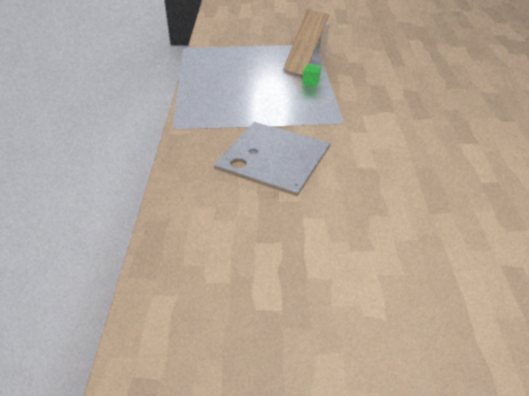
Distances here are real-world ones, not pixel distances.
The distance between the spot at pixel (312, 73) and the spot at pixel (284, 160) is 28.7cm.
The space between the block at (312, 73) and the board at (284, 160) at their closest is 19.1cm.
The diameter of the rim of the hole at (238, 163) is 2.9cm.
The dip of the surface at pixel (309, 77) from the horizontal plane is 89 deg.
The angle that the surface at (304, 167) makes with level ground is 0 deg.
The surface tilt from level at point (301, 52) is 43 deg.
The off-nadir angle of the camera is 47 deg.
